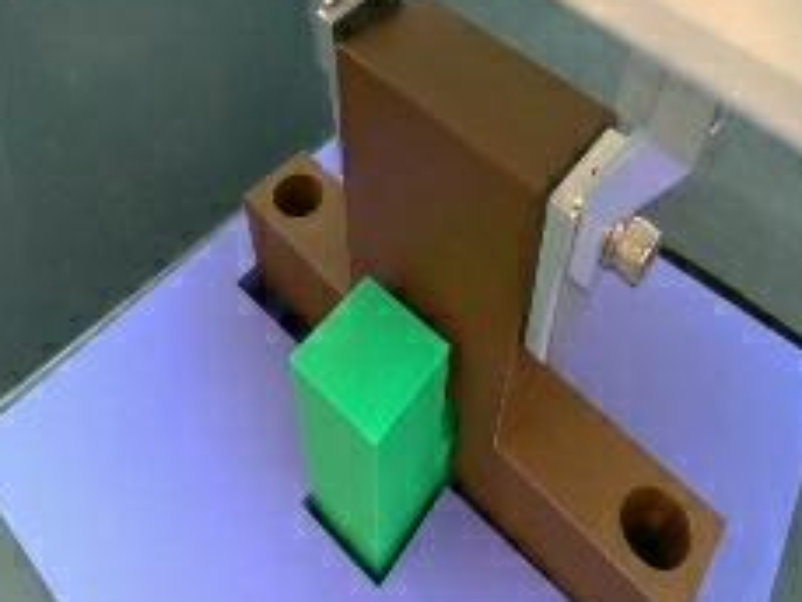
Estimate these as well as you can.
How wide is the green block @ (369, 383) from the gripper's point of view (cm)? Roughly 4.4 cm
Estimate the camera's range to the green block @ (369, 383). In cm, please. Roughly 13.7 cm
